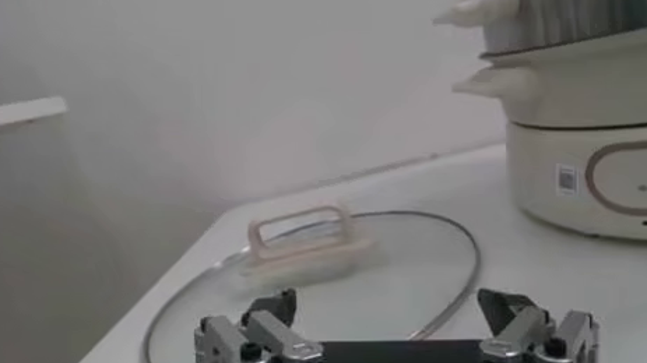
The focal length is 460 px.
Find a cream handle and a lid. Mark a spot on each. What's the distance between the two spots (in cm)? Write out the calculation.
Cream handle: pixel (263, 252), depth ≈ 40.9 cm
Lid: pixel (383, 295), depth ≈ 35.4 cm
Offset in the image plane ≈ 10.8 cm
Depth offset = 40.9 − 35.4 = 5.5 cm
Distance = √(offset in the image plane² + depth offset²) = √(10.8² + 5.5²) = 12.1 cm
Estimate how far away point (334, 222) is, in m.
0.550
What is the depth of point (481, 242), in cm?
39.8
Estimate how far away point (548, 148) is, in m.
0.351
